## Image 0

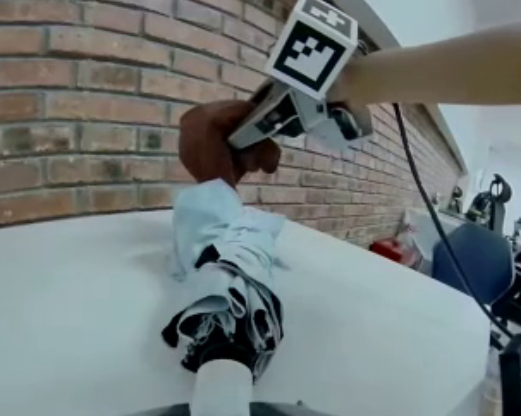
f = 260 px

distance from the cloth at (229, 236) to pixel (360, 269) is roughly 27.5 cm
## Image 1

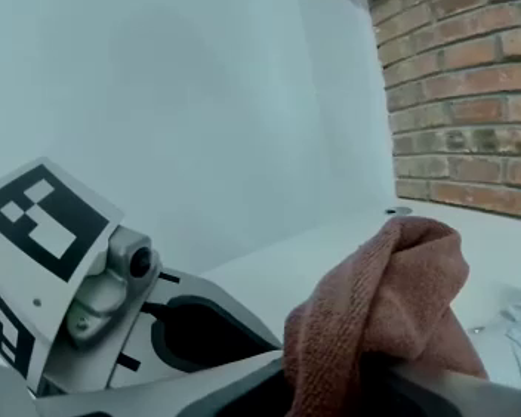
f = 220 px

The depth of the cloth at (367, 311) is 7.2 cm.
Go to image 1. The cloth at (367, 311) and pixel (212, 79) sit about 51.4 cm from each other.
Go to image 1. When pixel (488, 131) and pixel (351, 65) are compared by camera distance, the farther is pixel (351, 65).
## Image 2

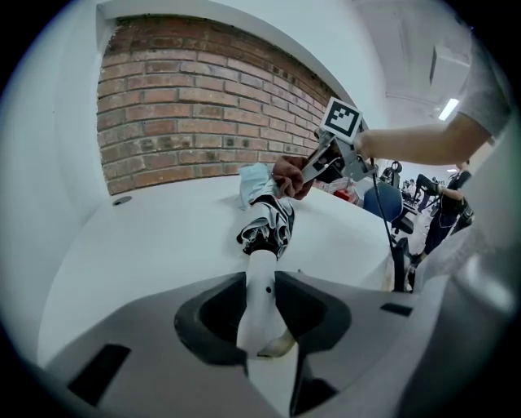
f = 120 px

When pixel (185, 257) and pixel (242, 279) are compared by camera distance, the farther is pixel (185, 257).
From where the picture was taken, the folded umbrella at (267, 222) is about 14.6 cm away.
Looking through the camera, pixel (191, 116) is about 34.9 cm away.
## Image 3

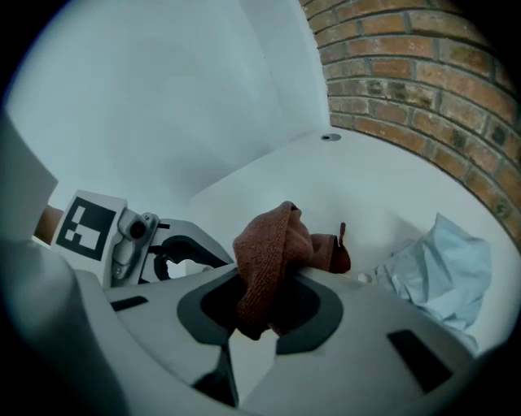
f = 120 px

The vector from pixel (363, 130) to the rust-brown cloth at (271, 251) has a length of 47.7 cm.
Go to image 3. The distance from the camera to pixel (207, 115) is 30.5 cm.
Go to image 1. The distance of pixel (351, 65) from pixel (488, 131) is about 35.5 cm.
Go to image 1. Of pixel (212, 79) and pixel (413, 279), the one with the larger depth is pixel (212, 79).
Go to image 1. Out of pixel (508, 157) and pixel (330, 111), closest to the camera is pixel (508, 157).
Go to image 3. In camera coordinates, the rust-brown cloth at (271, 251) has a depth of 8.3 cm.
